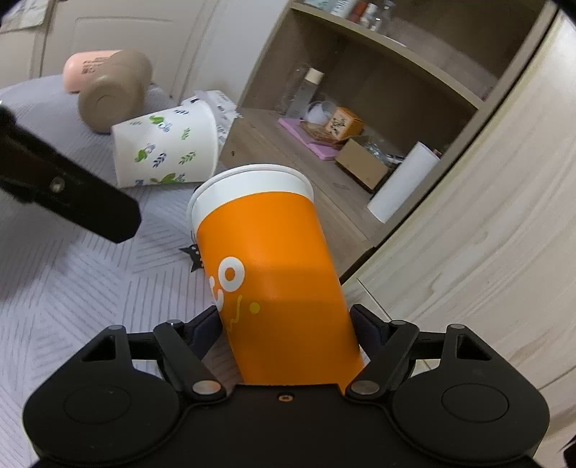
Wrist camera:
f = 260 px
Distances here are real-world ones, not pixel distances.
Between pixel 230,191 and pixel 243,183, the distance is 0.8 centimetres.
distance from pixel 143,240 to pixel 118,253 is roughly 2.1 centimetres
The distance between the camera and pixel 486,306 comes out to 30.7 centimetres.
The Euclidean distance from pixel 160,296 to pixel 289,376 measures 9.9 centimetres.
From the viewpoint of this photo, pixel 160,296 is 15.4 centimetres away.
Looking at pixel 143,240 and pixel 243,183, the one further back is pixel 143,240.
The distance from the camera to pixel 118,253 is 15.7 centimetres.
The depth of pixel 289,376 is 10.0 centimetres.
